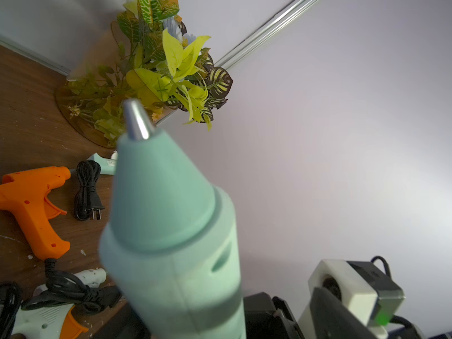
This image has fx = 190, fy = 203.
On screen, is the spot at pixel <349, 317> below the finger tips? Yes.
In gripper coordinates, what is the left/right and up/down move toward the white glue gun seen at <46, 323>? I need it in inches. The in-plane displacement from the gripper axis to the white glue gun seen at <46, 323> amounts to 7.4in to the left and 4.6in down.
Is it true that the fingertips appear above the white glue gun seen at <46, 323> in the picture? Yes.
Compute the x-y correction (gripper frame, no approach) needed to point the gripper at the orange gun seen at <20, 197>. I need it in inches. The in-plane displacement from the gripper axis to the orange gun seen at <20, 197> amounts to 9.6in to the left and 0.9in down.
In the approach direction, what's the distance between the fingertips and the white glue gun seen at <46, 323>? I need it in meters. The approach-axis offset between the TCP and the white glue gun seen at <46, 323> is 0.050m.
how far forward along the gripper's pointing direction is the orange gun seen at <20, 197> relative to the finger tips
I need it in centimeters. Along where the gripper points, the separation between its tips and the orange gun seen at <20, 197> is 12.8cm.
